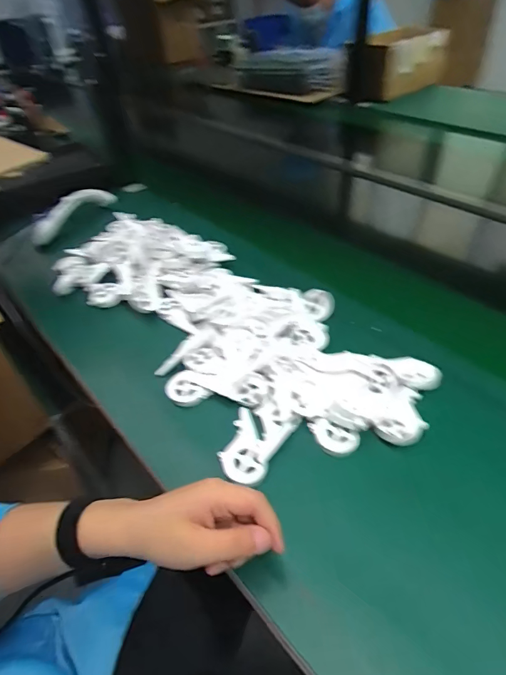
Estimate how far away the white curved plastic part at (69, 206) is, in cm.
86.4
